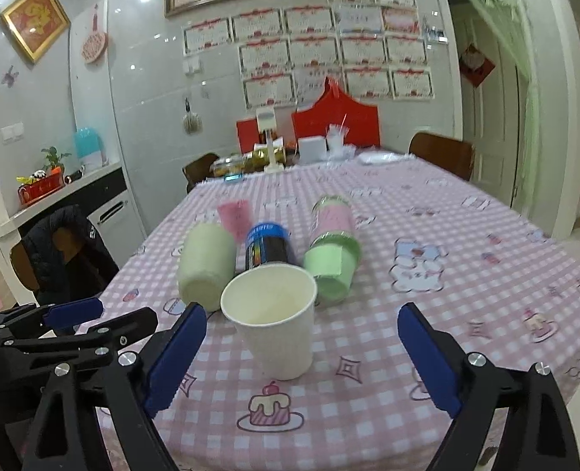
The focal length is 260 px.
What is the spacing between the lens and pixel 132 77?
1.128m

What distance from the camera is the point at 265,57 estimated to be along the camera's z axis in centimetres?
115.2

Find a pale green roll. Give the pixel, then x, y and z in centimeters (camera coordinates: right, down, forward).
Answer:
[206, 264], at (-9.5, 3.3, 28.8)

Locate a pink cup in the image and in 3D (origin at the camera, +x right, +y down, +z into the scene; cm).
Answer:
[233, 217], at (-9.5, -3.0, 43.7)

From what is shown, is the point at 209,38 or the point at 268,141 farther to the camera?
the point at 209,38

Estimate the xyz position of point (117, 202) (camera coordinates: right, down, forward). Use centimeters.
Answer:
(-101.5, -19.4, 129.6)

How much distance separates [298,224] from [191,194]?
46.7 centimetres

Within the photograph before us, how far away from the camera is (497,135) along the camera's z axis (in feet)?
5.362

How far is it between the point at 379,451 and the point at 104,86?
1.888m

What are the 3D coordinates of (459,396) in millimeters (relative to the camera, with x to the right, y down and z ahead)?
(53, 52, 58)

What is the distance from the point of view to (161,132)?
4.265ft

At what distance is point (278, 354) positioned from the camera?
18.6 centimetres

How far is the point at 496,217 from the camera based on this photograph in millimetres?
403

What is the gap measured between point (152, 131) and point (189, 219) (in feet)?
3.428

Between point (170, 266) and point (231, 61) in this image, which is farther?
point (231, 61)

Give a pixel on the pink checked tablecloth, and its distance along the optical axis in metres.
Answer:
[450,298], 0.260 metres

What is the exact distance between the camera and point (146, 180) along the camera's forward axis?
1419mm

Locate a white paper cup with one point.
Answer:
(274,323)

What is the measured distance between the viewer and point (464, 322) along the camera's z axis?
0.224 meters

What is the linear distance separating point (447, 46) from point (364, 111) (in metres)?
0.847

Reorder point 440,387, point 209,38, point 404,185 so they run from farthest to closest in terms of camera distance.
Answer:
point 209,38, point 404,185, point 440,387
